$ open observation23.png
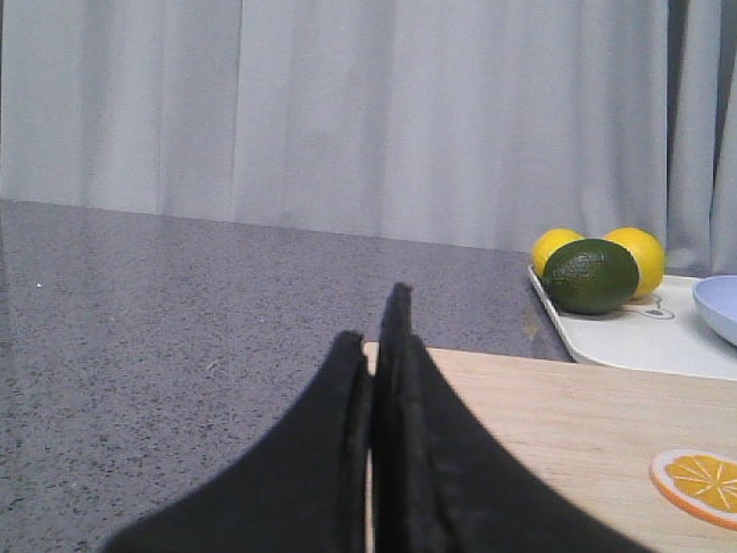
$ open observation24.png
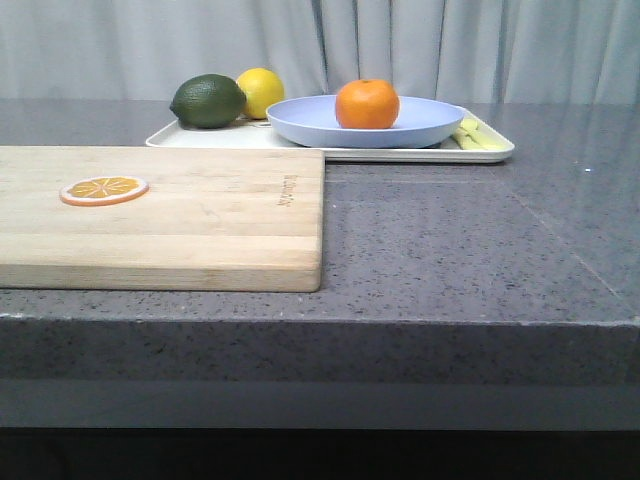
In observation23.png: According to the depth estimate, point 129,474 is 30.5 cm from the camera.
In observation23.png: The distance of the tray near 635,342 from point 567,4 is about 40.2 cm.
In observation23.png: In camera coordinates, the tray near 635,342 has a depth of 51.2 cm.
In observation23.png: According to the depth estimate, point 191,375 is 40.2 cm from the camera.
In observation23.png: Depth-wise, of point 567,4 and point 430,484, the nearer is point 430,484.
